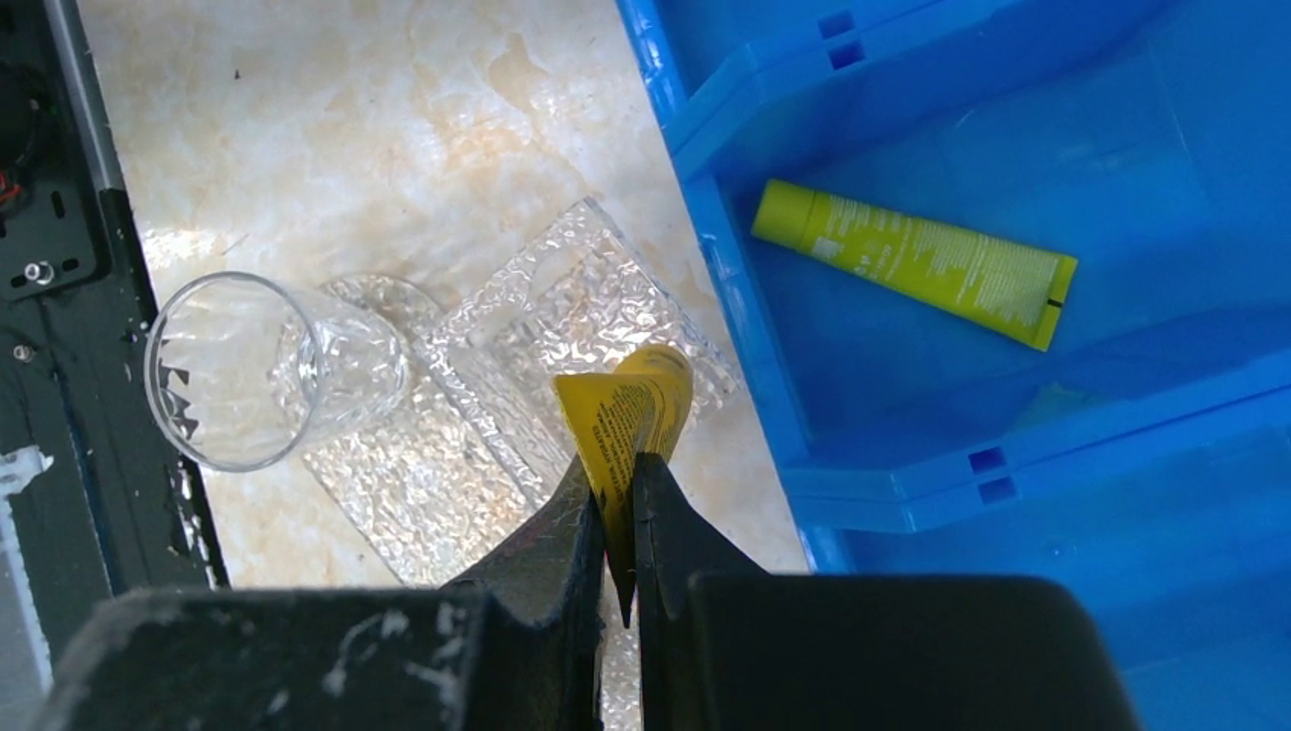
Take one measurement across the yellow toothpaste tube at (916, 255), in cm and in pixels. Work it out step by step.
Physical size ≈ 14.9 cm
Edges: (762, 202), (1061, 305)
Size in the image = √((1061 - 762)² + (305 - 202)²) = 316 px
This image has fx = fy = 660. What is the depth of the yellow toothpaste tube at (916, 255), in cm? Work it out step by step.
Distance = focal length · physical size / size in the image = 660 · 14.9 / 316 = 31.1 cm
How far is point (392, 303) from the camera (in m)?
0.360
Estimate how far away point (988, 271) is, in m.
0.300
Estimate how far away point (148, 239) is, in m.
0.380
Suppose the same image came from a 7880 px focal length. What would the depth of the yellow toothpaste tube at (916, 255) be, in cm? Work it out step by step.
Distance = focal length · physical size / size in the image = 7880 · 14.9 / 316 = 371.6 cm
